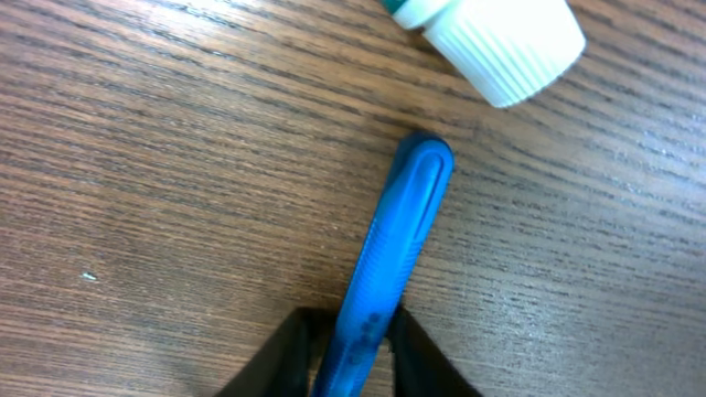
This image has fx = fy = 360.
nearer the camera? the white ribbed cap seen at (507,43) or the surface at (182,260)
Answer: the white ribbed cap seen at (507,43)
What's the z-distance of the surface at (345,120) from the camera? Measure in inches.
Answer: 2.9 in
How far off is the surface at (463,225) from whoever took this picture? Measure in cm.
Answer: 8.3 cm
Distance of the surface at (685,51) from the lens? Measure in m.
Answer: 0.067 m
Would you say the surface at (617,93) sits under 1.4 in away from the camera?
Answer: no
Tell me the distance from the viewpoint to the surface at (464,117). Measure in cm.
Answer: 7.3 cm
